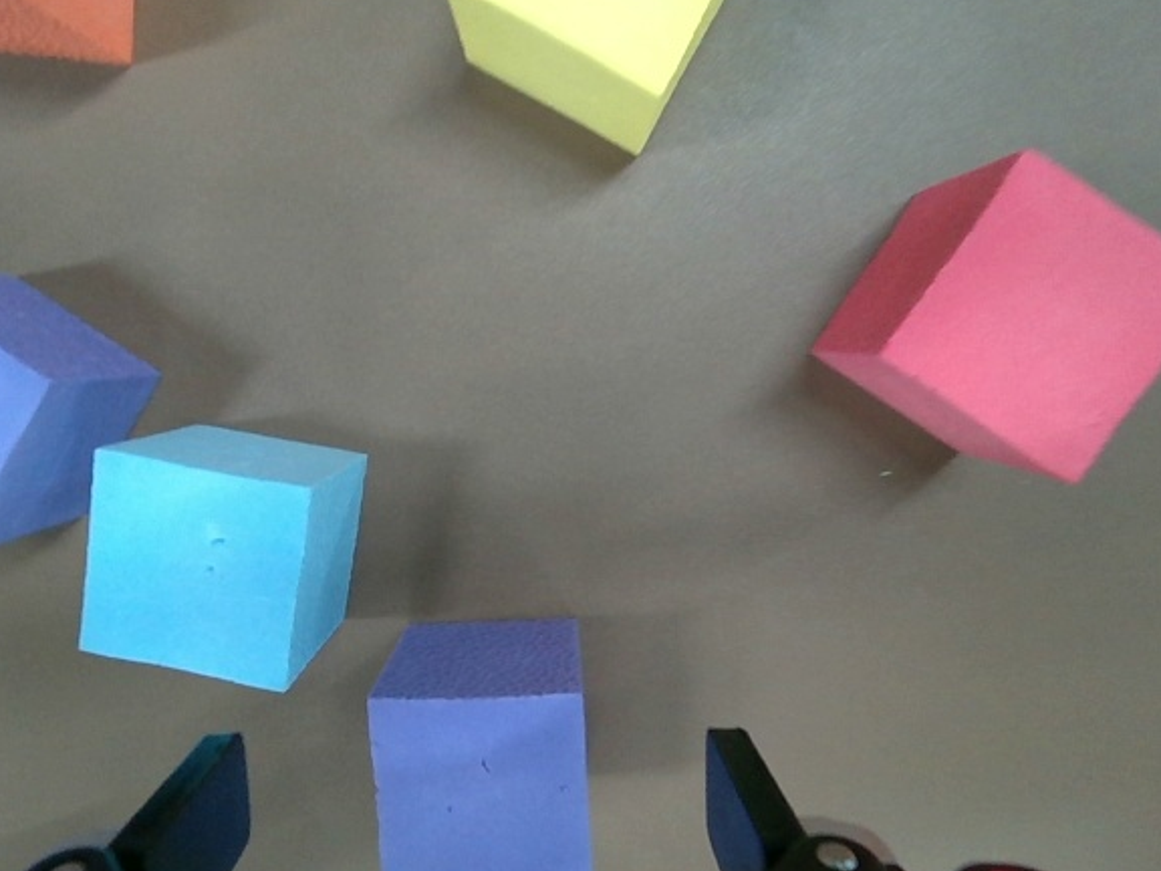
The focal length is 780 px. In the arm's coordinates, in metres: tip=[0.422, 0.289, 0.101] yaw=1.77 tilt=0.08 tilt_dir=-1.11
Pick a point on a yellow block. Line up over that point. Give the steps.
Yellow block: pixel (597, 45)
Going straight down, the gripper lands at: (518, 592)
Error right in the image ≈ 0.026 m
Error up in the image ≈ 0.155 m
Image right, in the arm's axes = (cos(yaw), sin(yaw)) = (cos(1.77), sin(1.77)) = (-0.198, 0.980)
Image up, in the arm's axes = (-sin(yaw), cos(yaw)) = (-0.980, -0.198)
Move = error right * image right + error up * image up = 0.026 * (-0.198, 0.980) + 0.155 * (-0.980, -0.198) = (-0.157, -0.005) m
Target = tip + move = (0.422, 0.289) + (-0.157, -0.005) = (0.265, 0.284) m
Length of the move = sqrt((-0.157)^2 + (-0.005)^2) = 0.157 m
Lined up before moving (within 0.02 m)? 0.157 >= 0.02, so no
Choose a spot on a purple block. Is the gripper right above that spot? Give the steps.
Purple block: pixel (476, 720)
Going straight down, the gripper lands at: (518, 592)
Error right in the image ≈ -0.007 m
Error up in the image ≈ -0.017 m
Image right, in the arm's axes = (cos(yaw), sin(yaw)) = (cos(1.77), sin(1.77)) = (-0.198, 0.980)
Image up, in the arm's axes = (-sin(yaw), cos(yaw)) = (-0.980, -0.198)
Move = error right * image right + error up * image up = -0.007 * (-0.198, 0.980) + (-0.017) * (-0.980, -0.198) = (0.018, -0.003) m
Target = tip + move = (0.422, 0.289) + (0.018, -0.003) = (0.440, 0.286) m
Length of the move = sqrt(0.018^2 + (-0.003)^2) = 0.018 m
Lined up (within 0.02 m)? 0.018 < 0.02, so yes
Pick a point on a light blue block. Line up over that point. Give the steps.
Light blue block: pixel (222, 529)
Going straight down, the gripper lands at: (518, 592)
Error right in the image ≈ -0.072 m
Error up in the image ≈ 0.036 m
Image right, in the arm's axes = (cos(yaw), sin(yaw)) = (cos(1.77), sin(1.77)) = (-0.198, 0.980)
Image up, in the arm's axes = (-sin(yaw), cos(yaw)) = (-0.980, -0.198)
Move = error right * image right + error up * image up = -0.072 * (-0.198, 0.980) + 0.036 * (-0.980, -0.198) = (-0.021, -0.078) m
Target = tip + move = (0.422, 0.289) + (-0.021, -0.078) = (0.401, 0.211) m
Length of the move = sqrt((-0.021)^2 + (-0.078)^2) = 0.081 m
Lined up before moving (within 0.02 m)? 0.081 >= 0.02, so no
